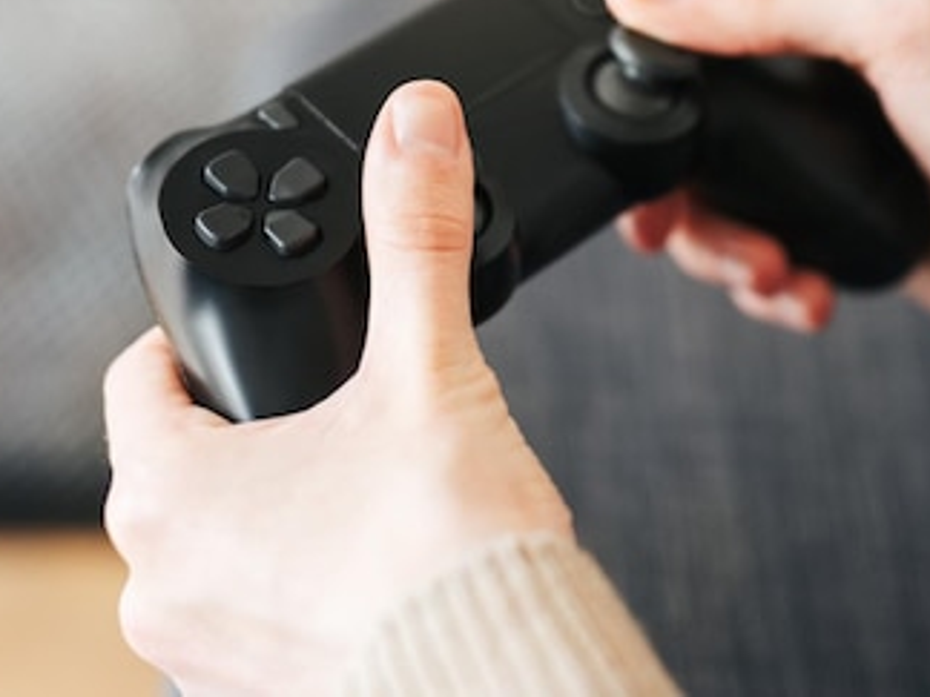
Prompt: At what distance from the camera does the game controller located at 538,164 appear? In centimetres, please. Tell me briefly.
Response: Roughly 51.5 cm from the viewpoint.

